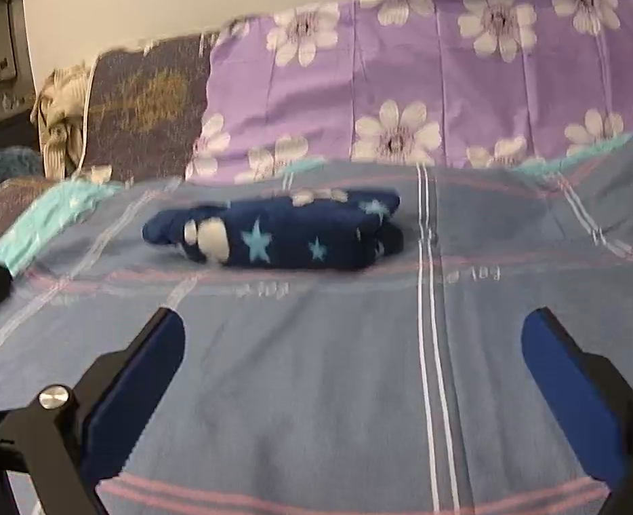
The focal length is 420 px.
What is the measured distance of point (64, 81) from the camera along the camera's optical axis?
1321 millimetres

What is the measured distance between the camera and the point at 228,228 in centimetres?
58.4

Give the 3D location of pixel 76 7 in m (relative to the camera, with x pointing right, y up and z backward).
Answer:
(-1.079, 1.014, -1.336)

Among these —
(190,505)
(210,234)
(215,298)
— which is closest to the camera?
(190,505)

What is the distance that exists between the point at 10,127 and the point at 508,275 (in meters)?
3.636

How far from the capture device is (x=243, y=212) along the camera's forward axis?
1.929ft

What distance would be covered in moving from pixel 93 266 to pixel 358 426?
1.978 ft

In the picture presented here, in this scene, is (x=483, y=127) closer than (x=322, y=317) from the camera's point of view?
No

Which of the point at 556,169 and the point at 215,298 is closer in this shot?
the point at 215,298

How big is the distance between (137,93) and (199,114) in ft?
0.913

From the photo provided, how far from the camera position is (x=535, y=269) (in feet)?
1.441

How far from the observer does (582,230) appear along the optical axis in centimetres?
61.2

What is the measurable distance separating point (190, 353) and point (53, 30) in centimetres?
183.1

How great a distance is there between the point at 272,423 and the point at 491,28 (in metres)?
1.145

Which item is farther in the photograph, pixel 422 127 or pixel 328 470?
pixel 422 127

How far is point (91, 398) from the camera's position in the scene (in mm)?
79

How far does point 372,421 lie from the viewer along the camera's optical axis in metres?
0.309

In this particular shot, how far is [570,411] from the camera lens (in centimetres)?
8.3

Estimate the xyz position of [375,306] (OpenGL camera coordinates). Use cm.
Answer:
(6.2, -5.3, -44.0)

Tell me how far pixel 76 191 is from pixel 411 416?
904 mm

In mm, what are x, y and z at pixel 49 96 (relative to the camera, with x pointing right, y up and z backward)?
(-1083, 580, -1315)

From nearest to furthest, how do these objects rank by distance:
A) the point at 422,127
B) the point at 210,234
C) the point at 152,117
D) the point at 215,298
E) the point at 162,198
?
the point at 215,298, the point at 210,234, the point at 162,198, the point at 422,127, the point at 152,117

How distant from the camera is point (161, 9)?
126.8cm
